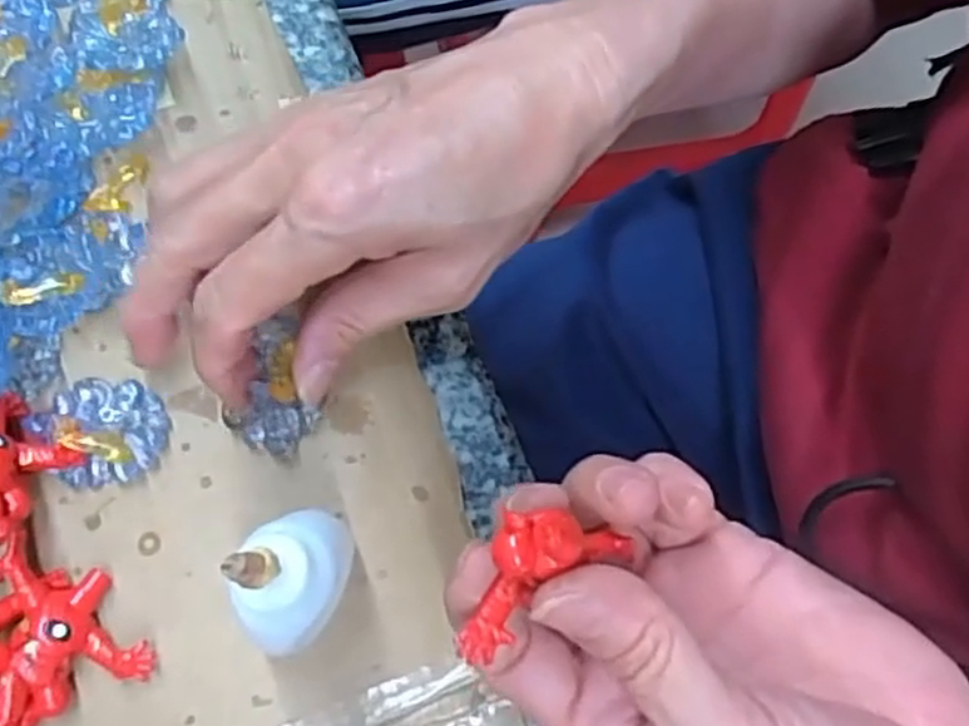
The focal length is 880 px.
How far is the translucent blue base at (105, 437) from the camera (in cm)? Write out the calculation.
Edges: (27, 429), (171, 429)
Actual size ≈ 4.1 cm
Size in pixels = 171 − 27 = 144 px
Distance from the camera = focal length × actual size / size in pixels = 880 × 4.1 / 144 = 25.1 cm
